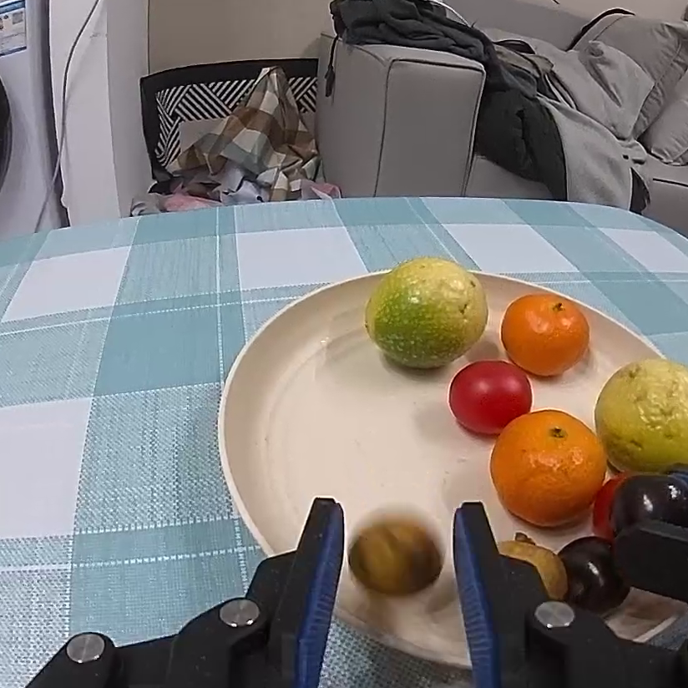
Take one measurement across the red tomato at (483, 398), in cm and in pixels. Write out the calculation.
Real size ≈ 3.2 cm
Opposite edges: (456, 419), (522, 370)
Size in pixels = √((522 - 456)² + (419 - 370)²) = 82 px
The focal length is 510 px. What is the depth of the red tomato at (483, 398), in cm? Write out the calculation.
Depth = focal length × real size / size in pixels = 510 × 3.2 / 82 = 19.9 cm
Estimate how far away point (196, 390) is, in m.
0.211
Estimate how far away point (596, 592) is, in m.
0.135
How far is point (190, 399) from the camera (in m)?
0.206
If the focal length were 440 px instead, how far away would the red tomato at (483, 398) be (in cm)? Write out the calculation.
Depth = focal length × real size / size in pixels = 440 × 3.2 / 82 = 17.2 cm
